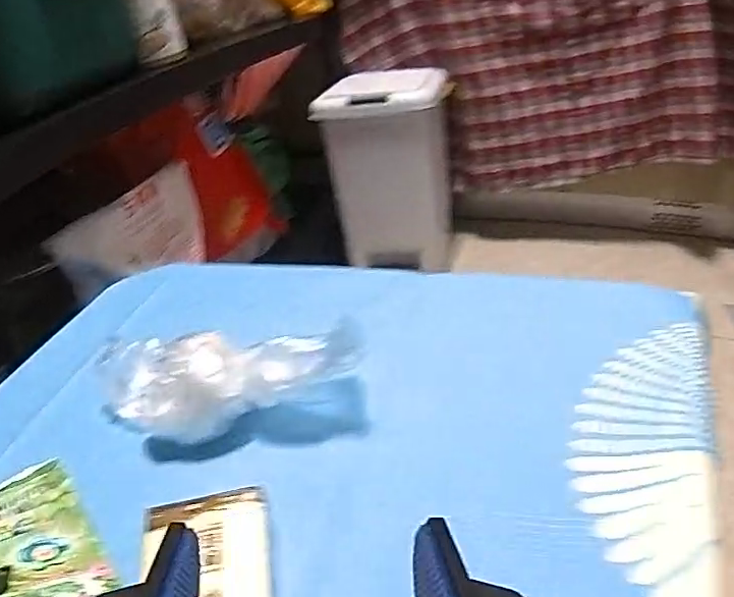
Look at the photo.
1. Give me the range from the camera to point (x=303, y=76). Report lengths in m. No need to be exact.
roughly 1.11 m
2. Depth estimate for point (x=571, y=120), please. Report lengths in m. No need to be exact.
roughly 1.05 m
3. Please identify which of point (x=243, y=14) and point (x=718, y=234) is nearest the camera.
point (x=243, y=14)
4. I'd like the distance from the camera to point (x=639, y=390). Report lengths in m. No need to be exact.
roughly 0.32 m
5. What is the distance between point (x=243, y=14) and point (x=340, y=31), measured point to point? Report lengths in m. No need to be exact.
roughly 0.20 m
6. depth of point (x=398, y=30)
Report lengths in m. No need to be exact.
roughly 1.06 m
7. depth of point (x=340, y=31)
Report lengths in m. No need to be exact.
roughly 1.09 m
